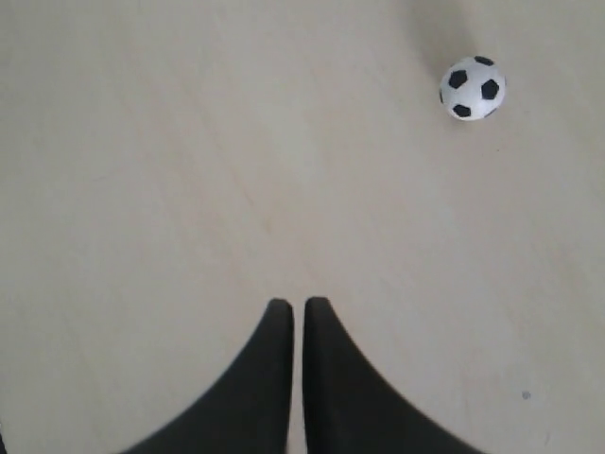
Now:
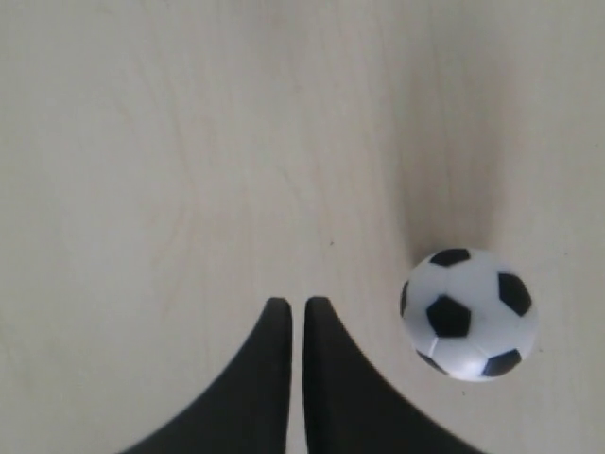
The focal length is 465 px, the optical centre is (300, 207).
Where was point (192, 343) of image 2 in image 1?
[347, 178]
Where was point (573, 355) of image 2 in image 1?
[542, 115]
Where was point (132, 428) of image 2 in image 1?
[328, 235]
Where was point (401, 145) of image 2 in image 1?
[418, 49]
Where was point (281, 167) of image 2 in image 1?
[367, 79]
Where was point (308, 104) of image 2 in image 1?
[371, 48]
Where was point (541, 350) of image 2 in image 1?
[524, 119]
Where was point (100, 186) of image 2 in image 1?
[287, 117]
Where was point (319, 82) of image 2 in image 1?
[373, 37]
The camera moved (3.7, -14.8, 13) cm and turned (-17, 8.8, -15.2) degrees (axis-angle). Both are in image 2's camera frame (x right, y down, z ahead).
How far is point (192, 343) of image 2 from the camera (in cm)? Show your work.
Same point in image 1: (347, 178)
Lens distortion: small
With the camera's turn undone = (347, 178) rotated by (17, -8.8, 15.2) degrees = (302, 39)
Shift in y = 39 − 343 = -304 px
Pixels from centre = 39 − 207 = -168 px
Depth = (focal length × move down − pixels from centre × move ahead) ÷ shift = (465 × (-14.8) − (-168) × 13) ÷ (-304) = (-6882 − (-2184)) ÷ (-304) = -4698 ÷ (-304) = 15.5 cm
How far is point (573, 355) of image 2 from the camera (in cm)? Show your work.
Same point in image 1: (542, 115)
Lens distortion: small
With the camera's turn undone = (542, 115) rotated by (17, -8.8, 15.2) degrees = (507, 34)
Shift in y = 34 − 355 = -321 px
Pixels from centre = 34 − 207 = -173 px
Depth = (focal length × move down − pixels from centre × move ahead) ÷ shift = (465 × (-14.8) − (-173) × 13) ÷ (-321) = (-6882 − (-2249)) ÷ (-321) = -4633 ÷ (-321) = 14.4 cm
